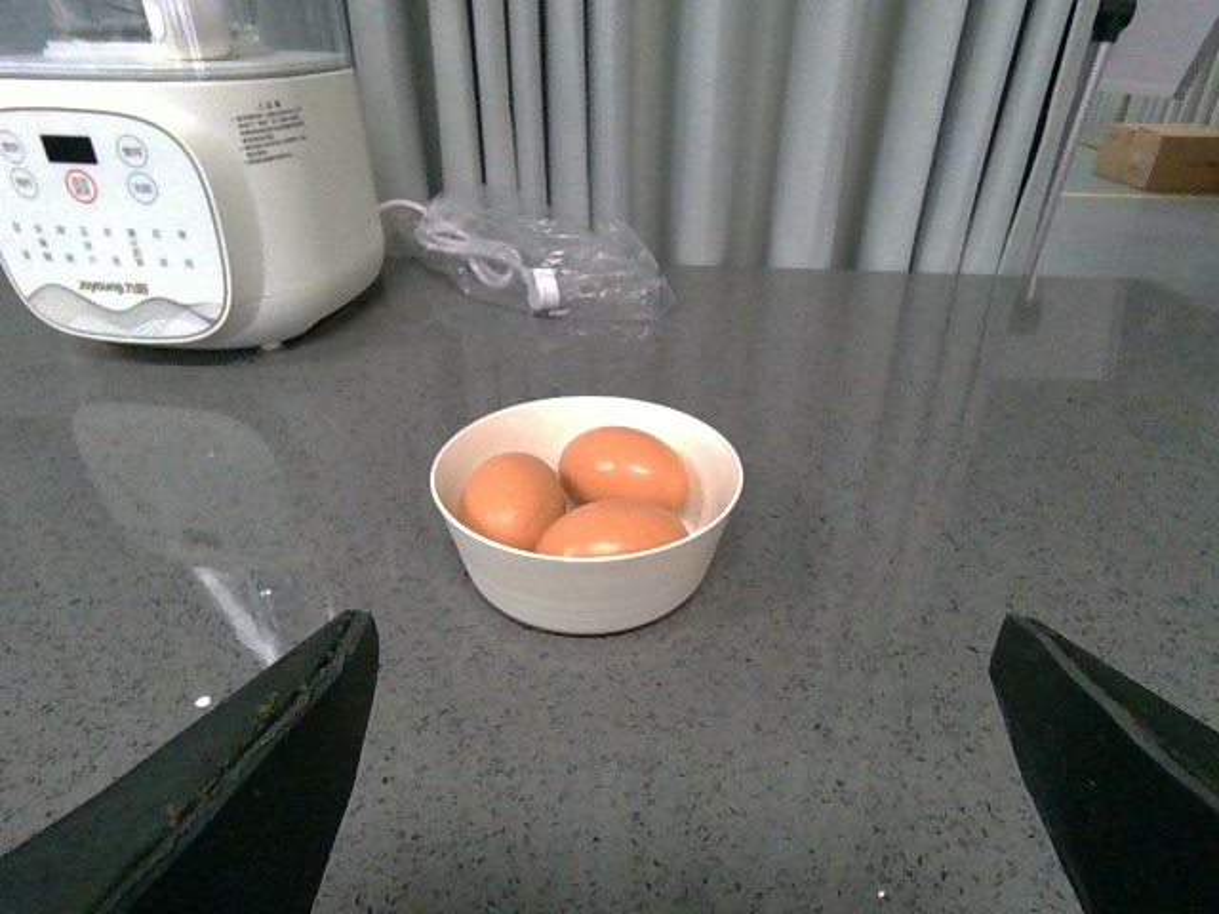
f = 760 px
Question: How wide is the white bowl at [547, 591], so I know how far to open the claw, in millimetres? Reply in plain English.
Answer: The width of the white bowl at [547, 591] is 109 millimetres.

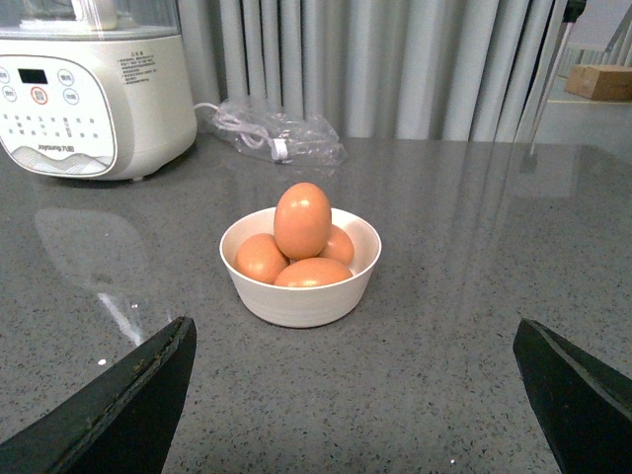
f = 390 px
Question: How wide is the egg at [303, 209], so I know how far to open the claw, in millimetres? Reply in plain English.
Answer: The width of the egg at [303, 209] is 41 millimetres.

